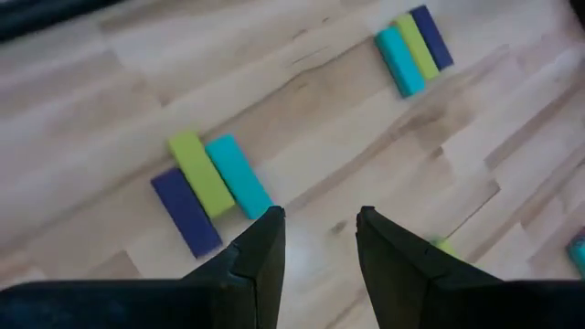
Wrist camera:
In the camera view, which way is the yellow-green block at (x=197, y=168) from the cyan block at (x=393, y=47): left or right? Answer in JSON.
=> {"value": "left"}
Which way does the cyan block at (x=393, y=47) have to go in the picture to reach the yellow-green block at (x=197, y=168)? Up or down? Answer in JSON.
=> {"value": "down"}
